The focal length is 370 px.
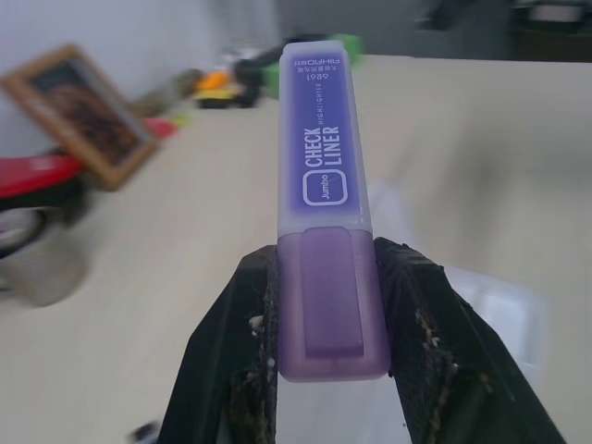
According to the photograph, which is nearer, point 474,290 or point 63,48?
point 474,290

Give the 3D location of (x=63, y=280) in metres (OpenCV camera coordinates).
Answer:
(-0.239, 0.059, 0.372)

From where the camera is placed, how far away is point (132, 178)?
20.73 inches

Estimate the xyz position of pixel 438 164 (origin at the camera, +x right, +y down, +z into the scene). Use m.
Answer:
(0.168, -0.070, 0.426)

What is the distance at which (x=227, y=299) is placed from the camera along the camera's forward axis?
0.239ft

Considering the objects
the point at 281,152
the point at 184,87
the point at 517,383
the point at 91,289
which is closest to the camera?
the point at 517,383

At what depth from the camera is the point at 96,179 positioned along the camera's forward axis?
49.3cm

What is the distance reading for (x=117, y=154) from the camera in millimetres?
511

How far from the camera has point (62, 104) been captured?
0.46 meters

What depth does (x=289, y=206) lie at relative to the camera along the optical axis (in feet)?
0.34

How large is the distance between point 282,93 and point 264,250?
6.4 cm

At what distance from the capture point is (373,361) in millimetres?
80

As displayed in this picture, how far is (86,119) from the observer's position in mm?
485

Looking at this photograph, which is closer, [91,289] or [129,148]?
[91,289]

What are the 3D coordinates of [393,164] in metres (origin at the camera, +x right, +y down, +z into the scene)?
(0.118, -0.072, 0.440)

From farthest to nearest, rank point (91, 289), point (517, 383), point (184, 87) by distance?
1. point (184, 87)
2. point (91, 289)
3. point (517, 383)

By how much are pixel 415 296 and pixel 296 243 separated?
0.04 meters

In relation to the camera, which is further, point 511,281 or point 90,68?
point 90,68

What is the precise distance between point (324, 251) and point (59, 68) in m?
0.54

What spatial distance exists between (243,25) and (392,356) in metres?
0.82

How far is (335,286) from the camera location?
0.289 feet
